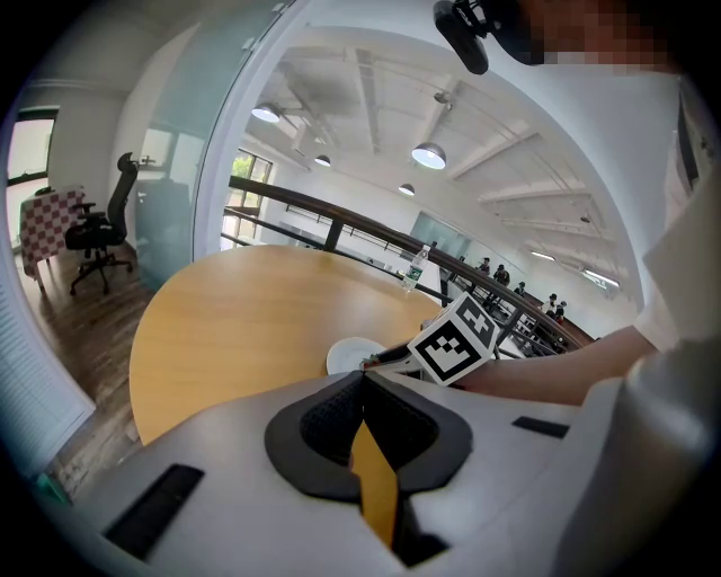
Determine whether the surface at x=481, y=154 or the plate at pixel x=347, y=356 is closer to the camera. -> Closer: the plate at pixel x=347, y=356
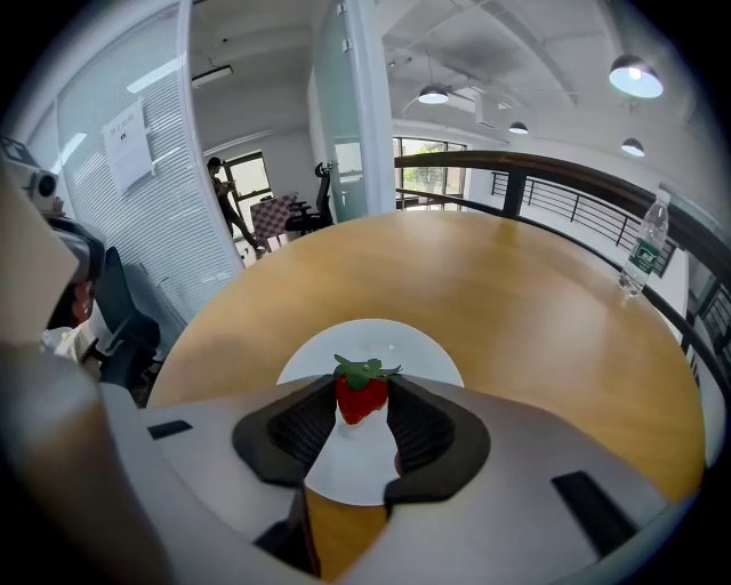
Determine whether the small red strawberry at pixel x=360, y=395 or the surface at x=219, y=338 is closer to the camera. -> Closer: the small red strawberry at pixel x=360, y=395
